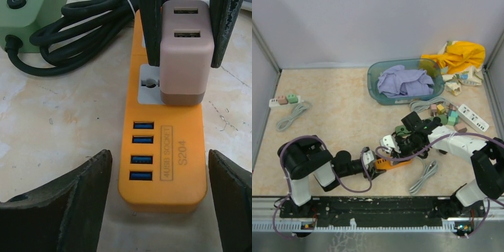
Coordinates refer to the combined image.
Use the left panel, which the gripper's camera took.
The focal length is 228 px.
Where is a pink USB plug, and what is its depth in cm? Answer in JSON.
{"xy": [184, 52], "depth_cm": 10.4}
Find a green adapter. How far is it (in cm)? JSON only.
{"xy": [25, 18], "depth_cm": 18.8}
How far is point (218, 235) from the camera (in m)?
0.14
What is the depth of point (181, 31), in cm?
10.9
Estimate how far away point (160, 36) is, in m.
0.11
